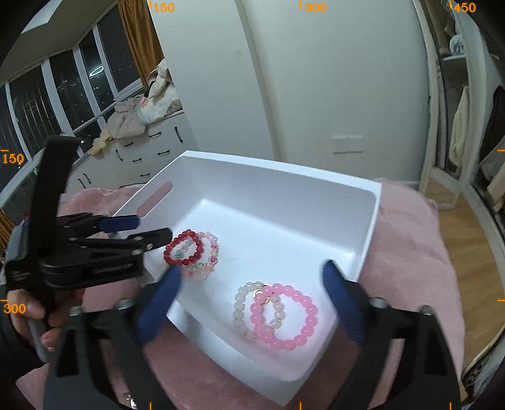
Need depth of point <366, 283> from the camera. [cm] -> 17.2 cm.
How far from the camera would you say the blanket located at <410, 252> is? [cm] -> 17.3 cm.
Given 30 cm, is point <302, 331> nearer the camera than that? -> Yes.
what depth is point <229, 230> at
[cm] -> 28.9 cm.
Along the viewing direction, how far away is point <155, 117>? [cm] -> 115.1 cm.
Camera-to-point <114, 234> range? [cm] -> 20.5 cm.
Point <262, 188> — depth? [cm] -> 23.3 cm.
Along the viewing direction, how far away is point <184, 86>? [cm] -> 71.4 cm.
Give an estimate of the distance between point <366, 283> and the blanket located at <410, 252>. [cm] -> 7.3 cm.
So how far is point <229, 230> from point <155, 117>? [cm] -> 128.9 cm.
